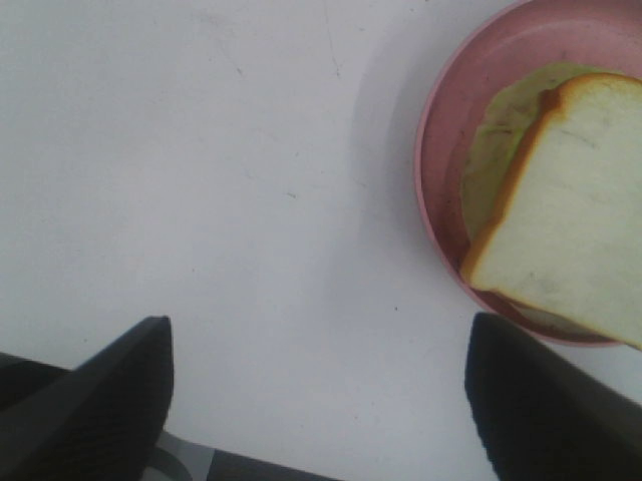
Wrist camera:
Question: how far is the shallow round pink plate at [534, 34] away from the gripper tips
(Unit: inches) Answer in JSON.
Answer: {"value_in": 10.7}

